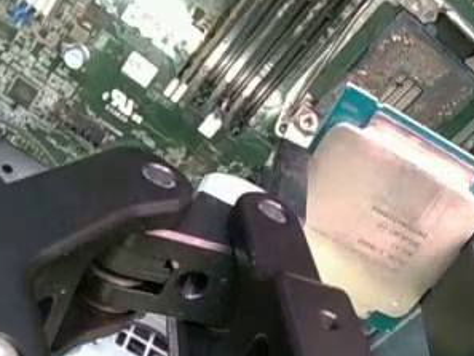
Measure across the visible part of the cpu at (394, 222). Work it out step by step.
Actual size ≈ 4.1 cm
Edges: (306, 169), (452, 257)
Apparent size = √((452 − 306)² + (257 − 169)²) = 170 px
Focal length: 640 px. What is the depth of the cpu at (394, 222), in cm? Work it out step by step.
Distance from the camera = focal length × actual size / apparent size = 640 × 4.1 / 170 = 15.4 cm
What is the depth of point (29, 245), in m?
0.077
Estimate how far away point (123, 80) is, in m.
0.287
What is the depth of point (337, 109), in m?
0.138
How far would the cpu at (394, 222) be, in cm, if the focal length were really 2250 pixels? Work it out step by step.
Distance from the camera = focal length × actual size / apparent size = 2250 × 4.1 / 170 = 54.3 cm
